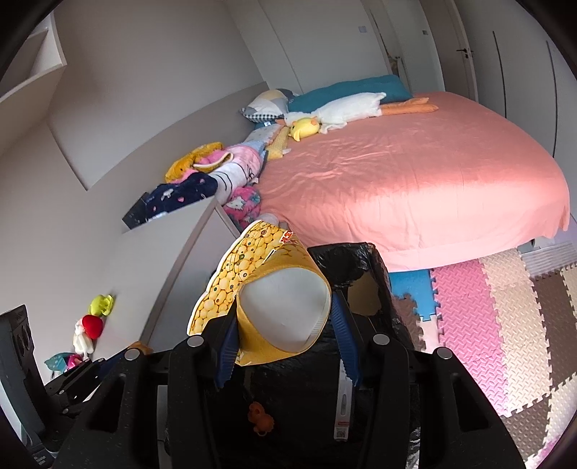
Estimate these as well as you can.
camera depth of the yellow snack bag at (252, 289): 9.7 centimetres.
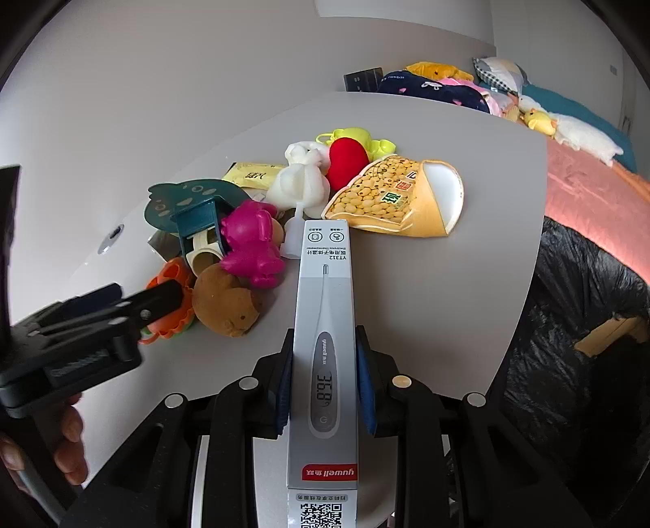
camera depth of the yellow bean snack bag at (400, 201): 16.2 centimetres.
